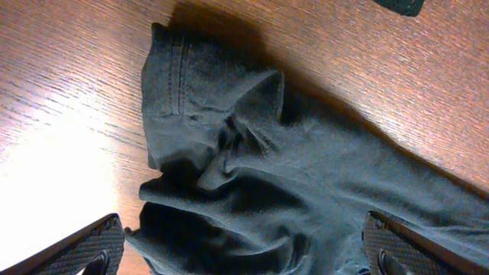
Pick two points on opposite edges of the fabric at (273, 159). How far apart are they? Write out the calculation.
Real size ~ 22.1 cm
Opposite edges: (148, 148), (441, 175)
Apparent size = sqrt((441 - 148)**2 + (175 - 148)**2) = 294 px
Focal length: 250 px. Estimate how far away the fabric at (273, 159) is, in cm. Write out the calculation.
Depth = focal length * real size / apparent size = 250 * 22.1 / 294 = 18.8 cm
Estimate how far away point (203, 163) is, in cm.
17.7
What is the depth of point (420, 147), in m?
0.18
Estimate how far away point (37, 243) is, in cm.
24.9
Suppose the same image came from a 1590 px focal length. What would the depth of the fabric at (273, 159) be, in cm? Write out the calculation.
Depth = focal length * real size / apparent size = 1590 * 22.1 / 294 = 119.5 cm
